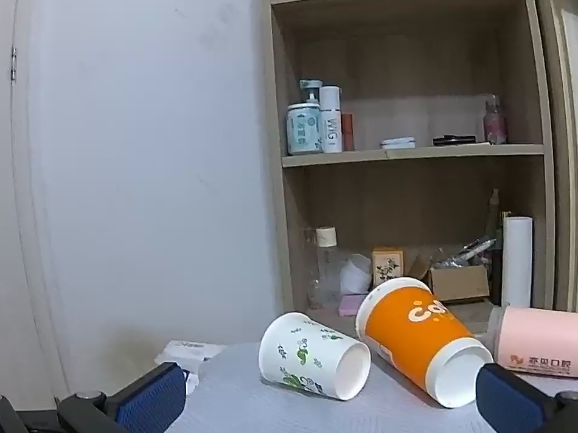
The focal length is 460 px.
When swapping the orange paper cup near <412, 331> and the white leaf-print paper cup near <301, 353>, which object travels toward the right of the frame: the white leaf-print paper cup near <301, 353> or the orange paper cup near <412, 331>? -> the white leaf-print paper cup
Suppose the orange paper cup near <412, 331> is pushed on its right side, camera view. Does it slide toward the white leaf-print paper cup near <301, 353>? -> yes
